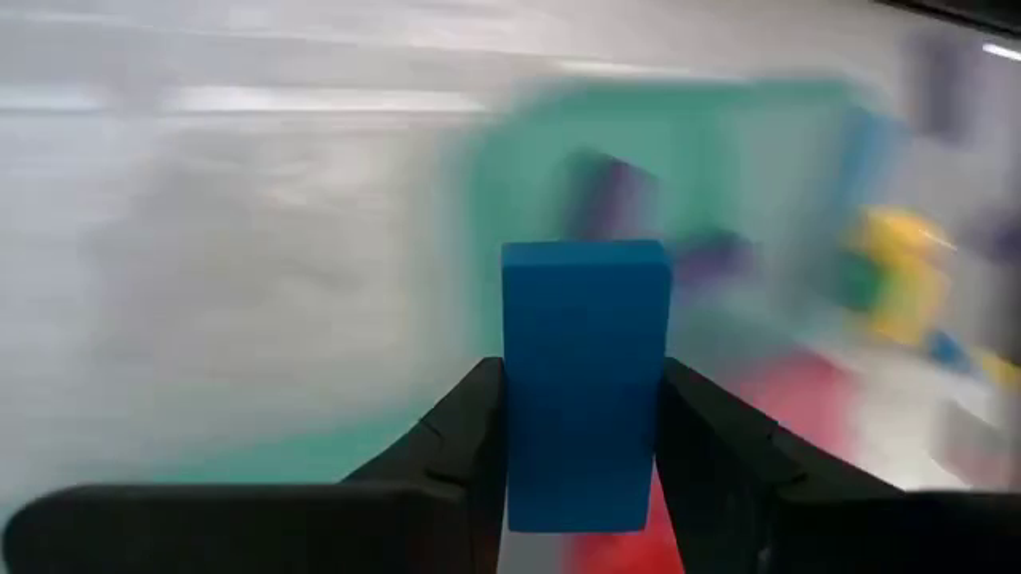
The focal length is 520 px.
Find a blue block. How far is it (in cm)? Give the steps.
Location: (586, 289)
Edge pixels: (508, 386), (658, 386)
Apparent span = 658 − 508 = 150 px
True span ≈ 2.7 cm
Depth = focal length × true span / apparent span = 520 × 2.7 / 150 = 9.4 cm
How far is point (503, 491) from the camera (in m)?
0.092
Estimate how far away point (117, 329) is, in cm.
16.8
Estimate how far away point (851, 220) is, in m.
0.371
